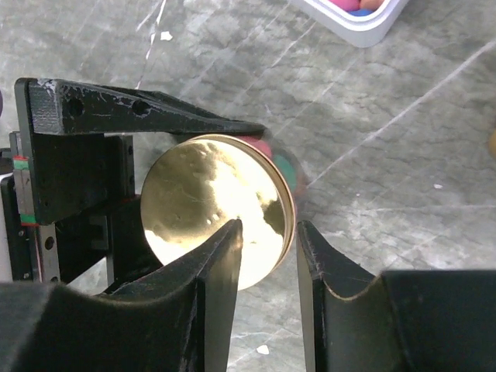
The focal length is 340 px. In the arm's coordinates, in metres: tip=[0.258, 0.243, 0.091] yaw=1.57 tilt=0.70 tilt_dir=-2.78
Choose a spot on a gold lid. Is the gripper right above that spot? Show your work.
Gold lid: at (215, 182)
Going straight down, the gripper lands at: (277, 217)
Offset right in the image ≈ -0.033 m
Offset up in the image ≈ 0.015 m
Image right, in the arm's axes = (cos(yaw), sin(yaw)) = (cos(1.57), sin(1.57)) = (0.001, 1.000)
Image up, in the arm's axes = (-sin(yaw), cos(yaw)) = (-1.000, 0.001)
Move = offset right * image right + offset up * image up = -0.033 * (0.001, 1.000) + 0.015 * (-1.000, 0.001) = (-0.015, -0.033) m
Target = tip + move = (0.258, 0.243) + (-0.015, -0.033) = (0.243, 0.210) m
Length of the move = sqrt((-0.015)^2 + (-0.033)^2) = 0.036 m
Lined up (within 0.02 m)? 0.036 >= 0.02, so no
